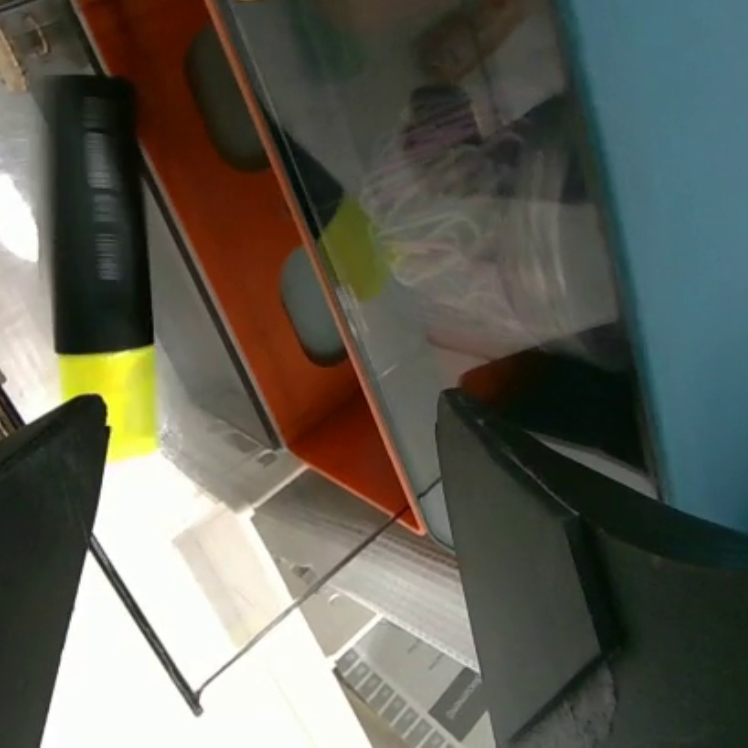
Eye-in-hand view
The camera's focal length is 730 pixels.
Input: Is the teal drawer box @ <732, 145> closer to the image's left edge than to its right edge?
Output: No.
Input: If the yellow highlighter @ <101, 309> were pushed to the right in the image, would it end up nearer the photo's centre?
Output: Yes.
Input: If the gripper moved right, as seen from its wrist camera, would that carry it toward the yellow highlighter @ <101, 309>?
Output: No.
